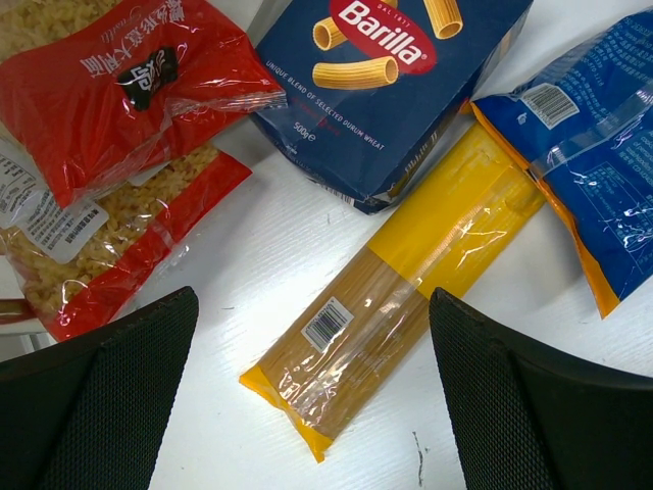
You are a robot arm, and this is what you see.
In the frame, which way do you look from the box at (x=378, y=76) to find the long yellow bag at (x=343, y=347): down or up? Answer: Down.
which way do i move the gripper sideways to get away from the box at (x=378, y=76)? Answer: Left.
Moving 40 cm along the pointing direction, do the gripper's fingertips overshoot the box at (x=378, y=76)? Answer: Yes.
